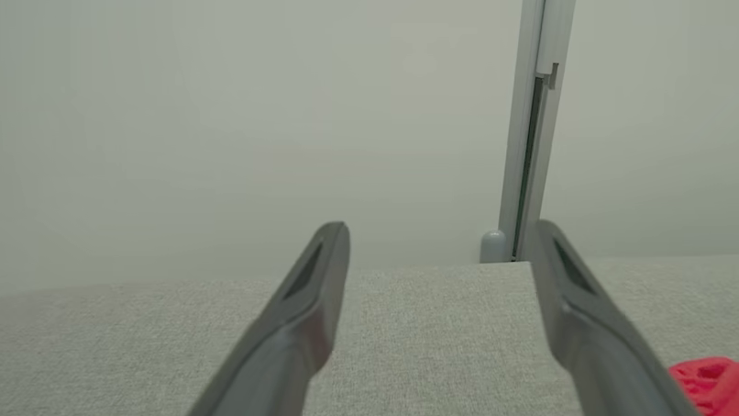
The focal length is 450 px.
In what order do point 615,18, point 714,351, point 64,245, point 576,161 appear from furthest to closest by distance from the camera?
point 64,245 → point 576,161 → point 615,18 → point 714,351

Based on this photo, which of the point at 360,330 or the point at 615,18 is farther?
the point at 615,18

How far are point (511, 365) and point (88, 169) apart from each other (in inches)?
25.10

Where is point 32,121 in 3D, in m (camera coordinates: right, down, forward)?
(-0.431, -0.112, 0.652)

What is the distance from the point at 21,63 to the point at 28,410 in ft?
1.680

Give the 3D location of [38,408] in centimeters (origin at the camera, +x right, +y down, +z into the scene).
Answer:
(-17.8, 10.9, 27.4)

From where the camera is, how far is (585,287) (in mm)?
79

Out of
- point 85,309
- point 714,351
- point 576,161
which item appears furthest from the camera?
point 576,161

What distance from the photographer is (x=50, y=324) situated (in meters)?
0.357

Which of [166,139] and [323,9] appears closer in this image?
[323,9]

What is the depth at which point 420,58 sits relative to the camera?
597 mm

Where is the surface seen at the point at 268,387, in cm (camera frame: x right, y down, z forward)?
(-1.4, 2.6, 6.8)

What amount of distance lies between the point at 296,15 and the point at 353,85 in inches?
4.29

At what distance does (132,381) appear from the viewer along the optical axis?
287 millimetres

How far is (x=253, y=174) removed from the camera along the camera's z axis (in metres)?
0.676

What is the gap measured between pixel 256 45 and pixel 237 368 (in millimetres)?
590

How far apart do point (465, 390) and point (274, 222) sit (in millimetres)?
500

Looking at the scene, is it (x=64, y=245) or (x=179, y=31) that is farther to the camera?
(x=64, y=245)

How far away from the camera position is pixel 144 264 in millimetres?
744

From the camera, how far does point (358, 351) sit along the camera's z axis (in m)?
0.294

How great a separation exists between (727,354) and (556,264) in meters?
0.267

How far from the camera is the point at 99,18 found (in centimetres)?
59.4

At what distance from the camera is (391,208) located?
693 mm
